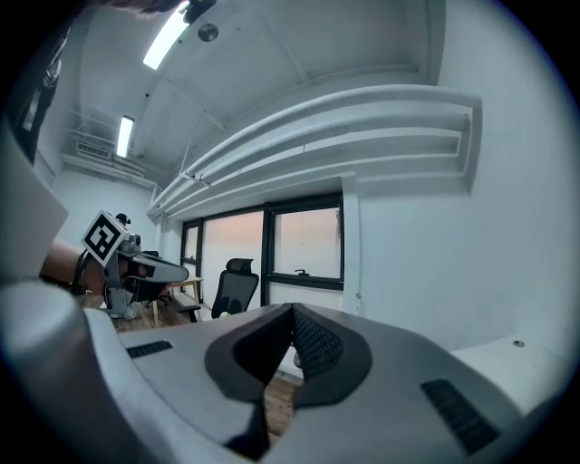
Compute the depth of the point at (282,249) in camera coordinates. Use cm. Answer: 160.0
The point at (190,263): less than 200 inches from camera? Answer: yes
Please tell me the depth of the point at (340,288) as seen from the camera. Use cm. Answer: 122.5
